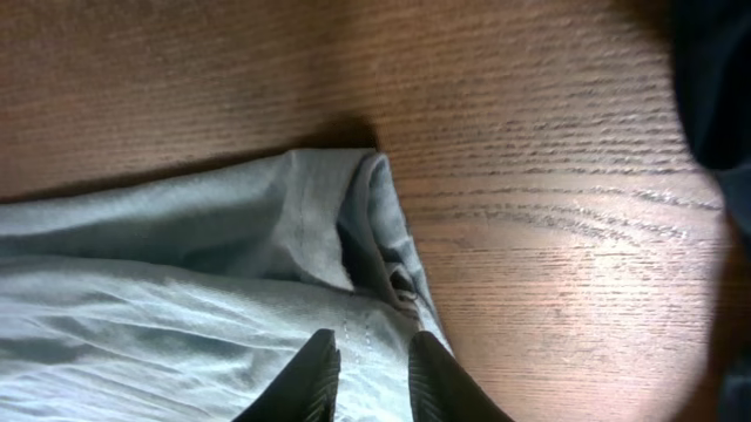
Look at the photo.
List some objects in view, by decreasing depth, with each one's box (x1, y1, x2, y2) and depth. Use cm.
gray cloth: [0, 150, 445, 421]; 15.1 cm
black fabric: [671, 0, 751, 422]; 6.1 cm

